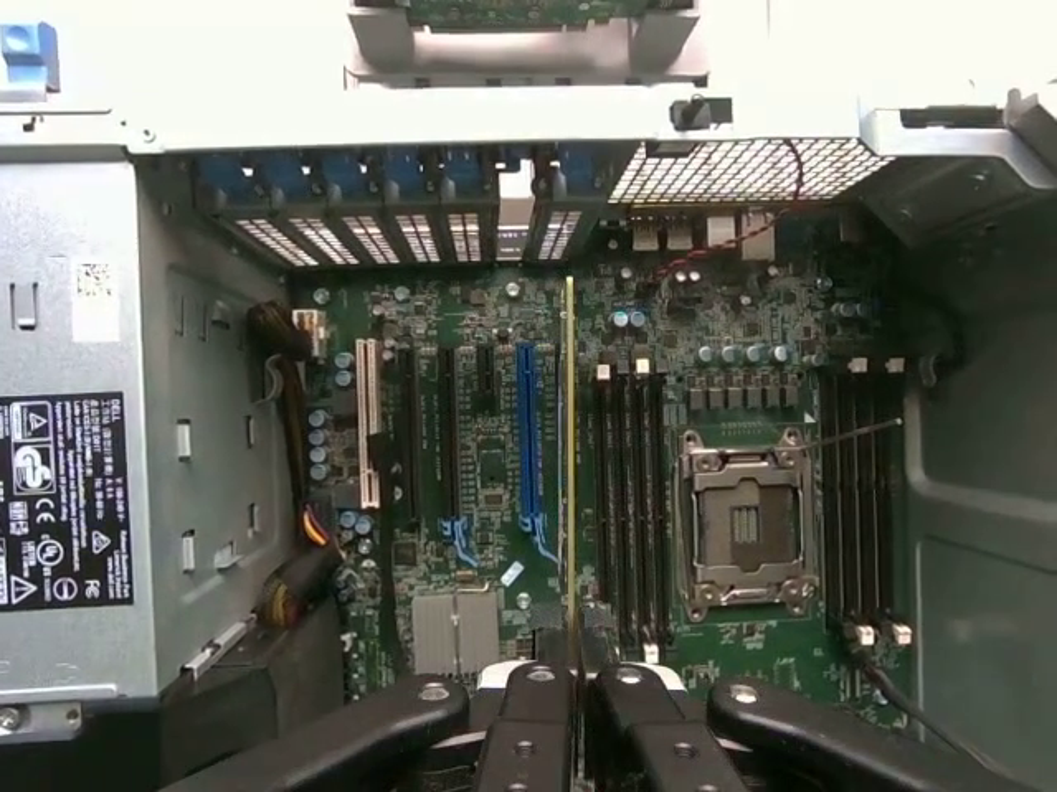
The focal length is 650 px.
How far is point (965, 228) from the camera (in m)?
0.27
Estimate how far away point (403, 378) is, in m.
0.33
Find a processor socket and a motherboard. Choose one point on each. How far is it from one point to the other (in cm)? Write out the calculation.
Processor socket: pixel (747, 502), depth ~ 34.8 cm
Motherboard: pixel (621, 433), depth ~ 34.5 cm
Gap in the image plane ~ 7.8 cm
Depth gap = 34.8 - 34.5 = 0.3 cm
Total distance = sqrt(gap in the image plane**2 + depth gap**2) = sqrt(7.8**2 + 0.3**2) = 7.8 cm
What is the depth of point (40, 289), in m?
0.19
